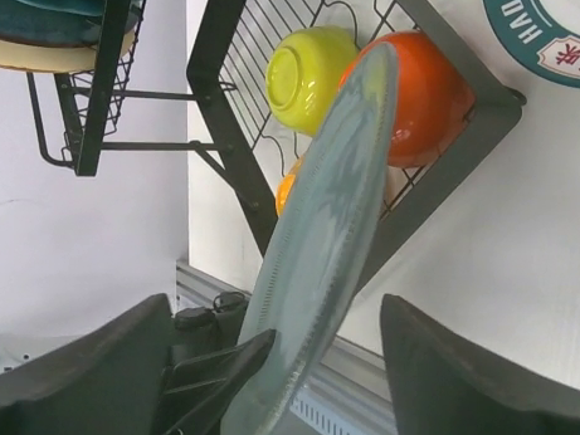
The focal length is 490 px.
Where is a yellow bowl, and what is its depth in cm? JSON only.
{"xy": [310, 59], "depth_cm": 45.0}
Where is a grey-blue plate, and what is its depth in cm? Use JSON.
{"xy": [346, 140], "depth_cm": 22.4}
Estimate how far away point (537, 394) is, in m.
0.072
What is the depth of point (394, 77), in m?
0.189
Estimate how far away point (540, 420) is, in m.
0.060
